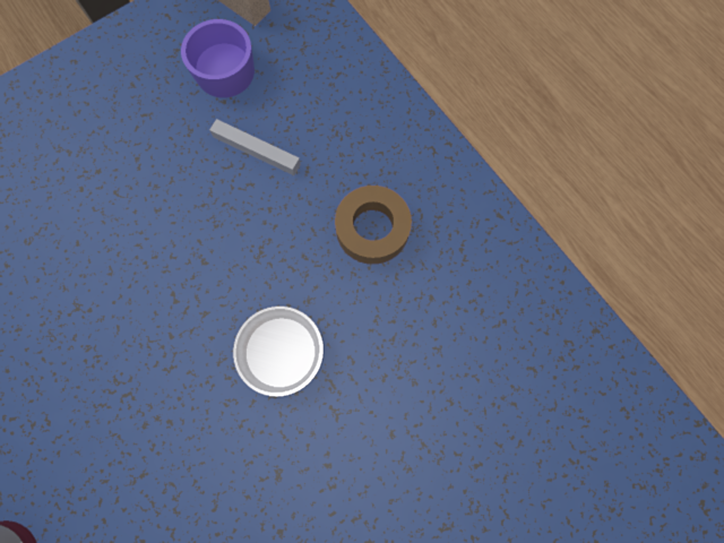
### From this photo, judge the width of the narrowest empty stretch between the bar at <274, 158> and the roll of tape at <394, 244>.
50mm

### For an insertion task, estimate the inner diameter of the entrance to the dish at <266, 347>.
62mm

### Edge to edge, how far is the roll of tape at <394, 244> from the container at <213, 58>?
136mm

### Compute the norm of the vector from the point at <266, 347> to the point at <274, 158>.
152mm

